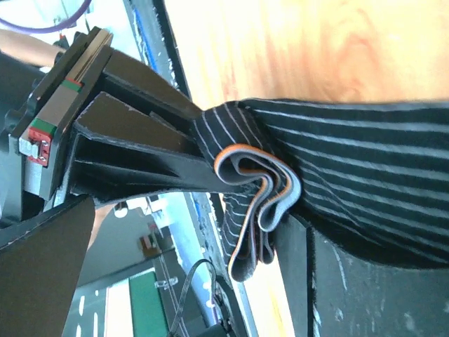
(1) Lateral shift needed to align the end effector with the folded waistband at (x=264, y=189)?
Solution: 35 millimetres right
